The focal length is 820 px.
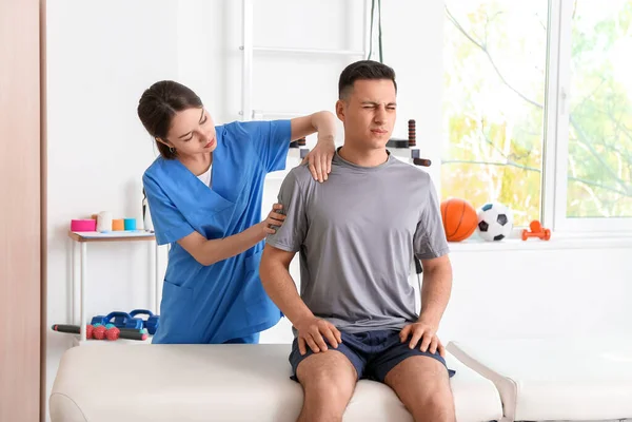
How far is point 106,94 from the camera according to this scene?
3359 mm

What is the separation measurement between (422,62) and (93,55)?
1.52 meters

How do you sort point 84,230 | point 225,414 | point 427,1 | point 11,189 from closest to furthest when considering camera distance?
point 11,189 → point 225,414 → point 84,230 → point 427,1

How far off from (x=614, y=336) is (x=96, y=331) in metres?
1.88

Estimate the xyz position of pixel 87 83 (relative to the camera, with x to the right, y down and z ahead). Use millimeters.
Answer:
(-933, -519, 3342)

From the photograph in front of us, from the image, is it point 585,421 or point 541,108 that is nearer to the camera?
point 585,421

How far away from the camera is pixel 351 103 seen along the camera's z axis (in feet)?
5.94

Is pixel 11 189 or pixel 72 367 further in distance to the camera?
pixel 72 367

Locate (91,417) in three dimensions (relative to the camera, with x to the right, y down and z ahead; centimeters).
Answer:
(-43, 40, 158)

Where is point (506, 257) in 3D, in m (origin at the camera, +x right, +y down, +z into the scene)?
(0.91, 0.22, 3.90)

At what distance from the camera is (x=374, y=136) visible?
178cm

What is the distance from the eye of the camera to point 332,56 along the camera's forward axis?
3746 mm

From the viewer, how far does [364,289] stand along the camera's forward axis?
180cm

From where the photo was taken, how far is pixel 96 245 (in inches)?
133

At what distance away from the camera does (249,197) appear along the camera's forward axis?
2.04 metres

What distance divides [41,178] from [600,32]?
3.26 m

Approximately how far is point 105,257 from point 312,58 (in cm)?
128

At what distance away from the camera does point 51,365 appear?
11.0 ft

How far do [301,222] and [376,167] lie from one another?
0.21 m

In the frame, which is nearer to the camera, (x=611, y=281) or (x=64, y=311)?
(x=64, y=311)

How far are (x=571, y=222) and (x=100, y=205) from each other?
2.36 m

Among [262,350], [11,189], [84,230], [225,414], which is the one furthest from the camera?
[84,230]

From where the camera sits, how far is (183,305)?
2000mm
